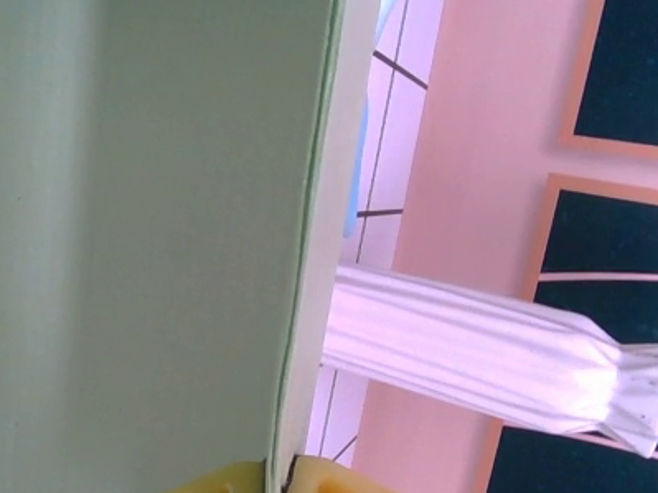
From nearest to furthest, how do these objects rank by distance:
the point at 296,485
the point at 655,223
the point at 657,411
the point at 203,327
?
the point at 296,485
the point at 203,327
the point at 657,411
the point at 655,223

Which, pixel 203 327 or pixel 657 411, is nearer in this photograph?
pixel 203 327

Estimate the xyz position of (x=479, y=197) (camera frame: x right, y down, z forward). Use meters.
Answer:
(0.123, -0.041, 0.560)

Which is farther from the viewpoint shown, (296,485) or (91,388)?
(91,388)

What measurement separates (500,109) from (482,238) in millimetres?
106

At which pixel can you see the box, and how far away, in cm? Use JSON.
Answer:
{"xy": [58, 185], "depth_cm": 11.8}

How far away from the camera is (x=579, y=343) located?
0.304m

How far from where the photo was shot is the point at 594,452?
549mm

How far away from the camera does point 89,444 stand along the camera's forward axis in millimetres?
120

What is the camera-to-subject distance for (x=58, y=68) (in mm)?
114

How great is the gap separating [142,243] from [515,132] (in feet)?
1.582

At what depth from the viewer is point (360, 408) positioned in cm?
56.2

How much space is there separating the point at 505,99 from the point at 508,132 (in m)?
0.027

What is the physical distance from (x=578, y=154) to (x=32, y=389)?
0.493m

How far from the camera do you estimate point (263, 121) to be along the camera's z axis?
0.312ft

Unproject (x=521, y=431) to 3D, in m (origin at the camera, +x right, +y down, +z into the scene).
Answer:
(0.161, 0.156, 0.566)

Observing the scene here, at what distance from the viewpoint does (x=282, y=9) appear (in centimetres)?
9.1

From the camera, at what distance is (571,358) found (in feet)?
0.989
